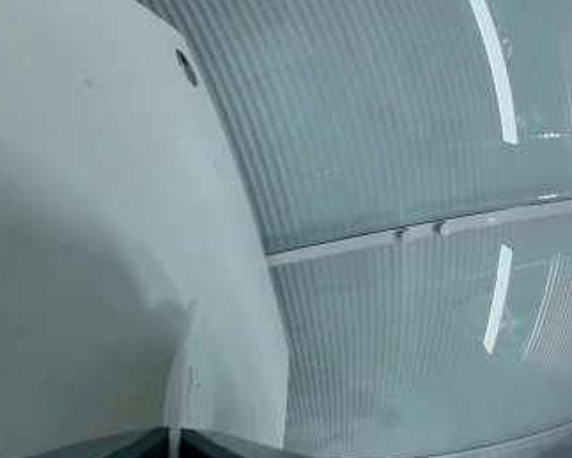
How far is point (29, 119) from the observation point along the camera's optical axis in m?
0.091

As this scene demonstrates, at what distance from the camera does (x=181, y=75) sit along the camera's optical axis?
1.196 ft

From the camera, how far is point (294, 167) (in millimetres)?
657

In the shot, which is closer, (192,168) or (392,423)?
(192,168)

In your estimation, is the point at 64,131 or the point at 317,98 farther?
the point at 317,98

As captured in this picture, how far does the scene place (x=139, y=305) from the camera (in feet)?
0.453

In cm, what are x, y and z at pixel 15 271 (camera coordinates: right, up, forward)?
(-9.9, -1.0, 6.6)

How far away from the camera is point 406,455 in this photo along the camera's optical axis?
1032mm

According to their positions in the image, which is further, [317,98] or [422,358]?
[422,358]

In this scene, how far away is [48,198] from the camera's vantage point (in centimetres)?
9.3

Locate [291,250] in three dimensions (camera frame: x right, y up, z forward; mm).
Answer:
(14, -52, 692)

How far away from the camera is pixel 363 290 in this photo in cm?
75.9

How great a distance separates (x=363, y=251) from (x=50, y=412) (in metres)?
0.725

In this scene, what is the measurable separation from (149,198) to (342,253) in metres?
0.599

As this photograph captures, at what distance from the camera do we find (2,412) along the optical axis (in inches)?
1.57

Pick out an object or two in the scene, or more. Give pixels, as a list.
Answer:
- plate (183, 372)

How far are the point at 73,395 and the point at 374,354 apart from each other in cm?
90.6

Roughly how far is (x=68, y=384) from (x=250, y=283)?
356 millimetres
